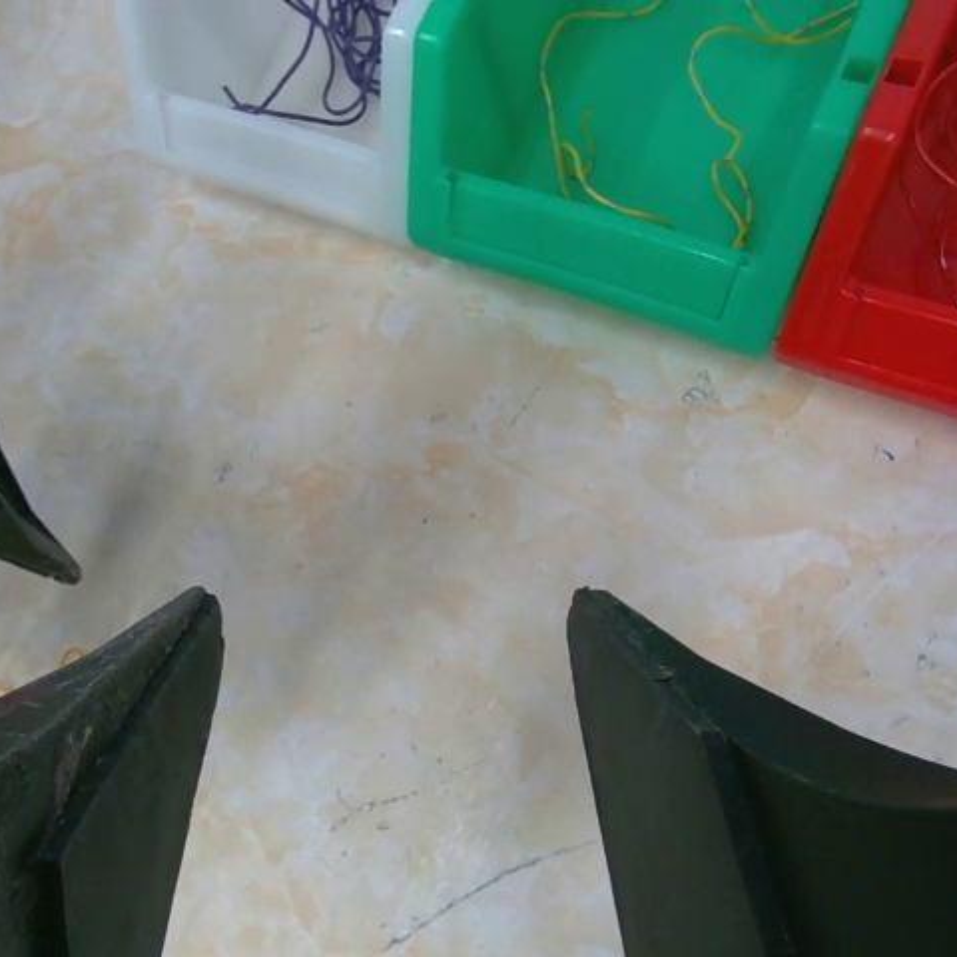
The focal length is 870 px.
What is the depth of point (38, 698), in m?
0.09
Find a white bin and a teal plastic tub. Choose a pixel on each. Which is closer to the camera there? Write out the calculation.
White bin: pixel (206, 44), depth ≈ 31.9 cm
Teal plastic tub: pixel (493, 218), depth ≈ 26.7 cm
Comparison: 26.7 < 31.9
Closer to the camera: teal plastic tub
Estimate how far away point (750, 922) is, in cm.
7.2
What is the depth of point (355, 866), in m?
0.28
